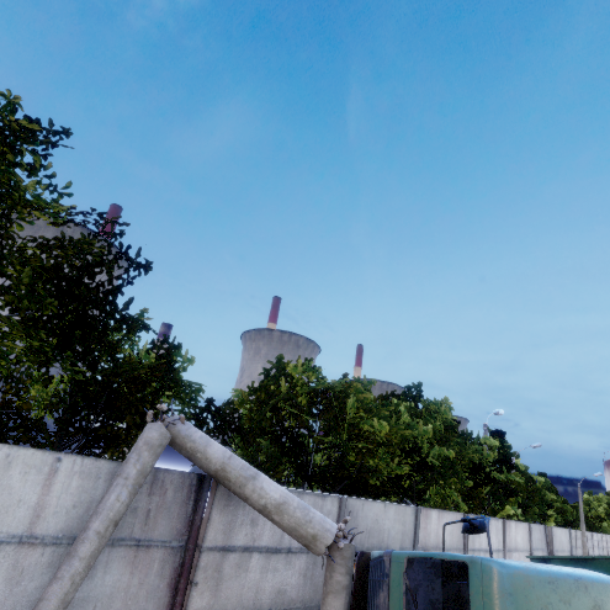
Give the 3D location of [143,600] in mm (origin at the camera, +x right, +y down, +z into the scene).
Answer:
(-2052, 3797, 4776)

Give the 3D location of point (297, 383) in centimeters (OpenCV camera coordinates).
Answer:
(-19, 222, 1056)

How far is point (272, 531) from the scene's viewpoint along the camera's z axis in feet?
19.9

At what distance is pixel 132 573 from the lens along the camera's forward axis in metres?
4.77

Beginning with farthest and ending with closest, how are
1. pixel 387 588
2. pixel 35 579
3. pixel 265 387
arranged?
pixel 265 387 → pixel 387 588 → pixel 35 579

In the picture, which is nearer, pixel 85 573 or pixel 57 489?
pixel 85 573

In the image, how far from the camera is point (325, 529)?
536 centimetres

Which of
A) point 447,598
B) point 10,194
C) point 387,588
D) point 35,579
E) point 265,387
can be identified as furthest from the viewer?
point 265,387

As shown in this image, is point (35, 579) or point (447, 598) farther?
point (447, 598)

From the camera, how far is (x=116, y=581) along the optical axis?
182 inches

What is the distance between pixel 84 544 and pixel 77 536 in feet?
1.09

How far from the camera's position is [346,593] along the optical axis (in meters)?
5.10

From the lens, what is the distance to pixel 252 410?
10.8 m

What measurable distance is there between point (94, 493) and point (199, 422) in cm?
698

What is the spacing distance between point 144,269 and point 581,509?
55525mm

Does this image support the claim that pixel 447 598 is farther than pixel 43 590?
Yes

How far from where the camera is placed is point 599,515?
208 ft

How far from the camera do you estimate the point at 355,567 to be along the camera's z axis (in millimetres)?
5622

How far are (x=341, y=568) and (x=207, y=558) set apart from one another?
189 centimetres

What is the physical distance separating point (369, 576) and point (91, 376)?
701 cm

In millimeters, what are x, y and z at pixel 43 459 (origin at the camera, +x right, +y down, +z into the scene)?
(-2980, 1795, 4463)

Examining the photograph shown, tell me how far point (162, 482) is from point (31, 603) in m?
1.74

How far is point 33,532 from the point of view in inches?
167
